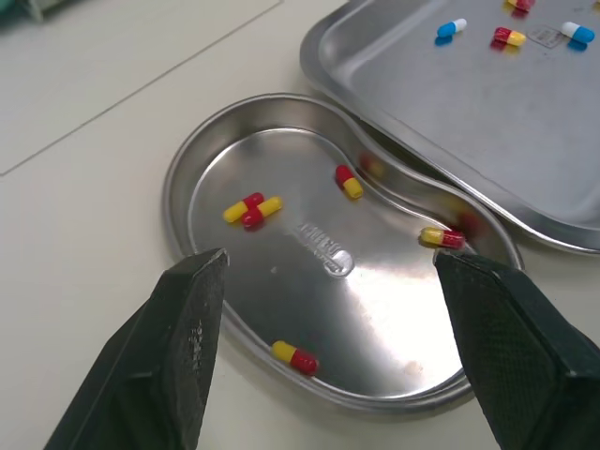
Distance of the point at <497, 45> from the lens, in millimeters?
It's about 245 millimeters away.

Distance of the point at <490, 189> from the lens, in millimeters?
About 167 millimeters.

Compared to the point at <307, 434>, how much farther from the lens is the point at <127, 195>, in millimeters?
Depth difference is 66 millimeters.

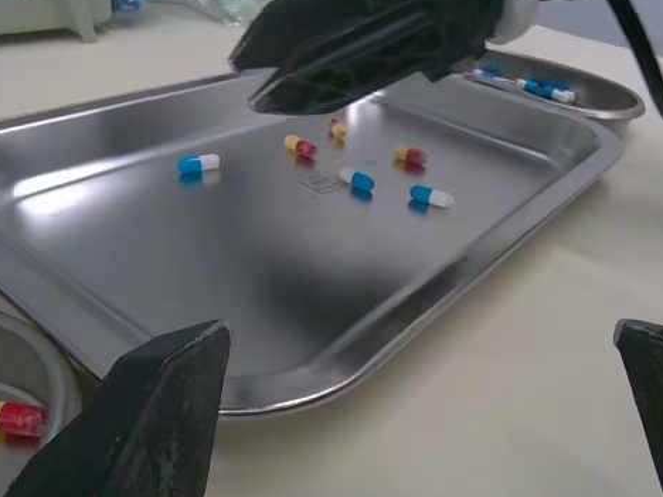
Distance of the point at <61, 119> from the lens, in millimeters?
It's about 266 millimeters away.

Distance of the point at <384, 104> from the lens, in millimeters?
About 392 millimeters.

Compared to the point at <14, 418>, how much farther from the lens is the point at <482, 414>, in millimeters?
Depth difference is 23 millimeters.

